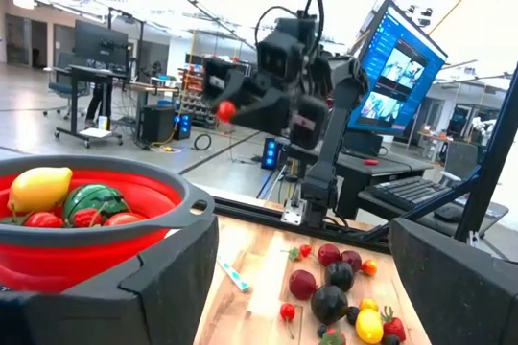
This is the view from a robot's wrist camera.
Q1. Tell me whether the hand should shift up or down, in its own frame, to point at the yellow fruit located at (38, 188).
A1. down

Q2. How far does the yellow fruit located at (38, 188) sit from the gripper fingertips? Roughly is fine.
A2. 30 cm

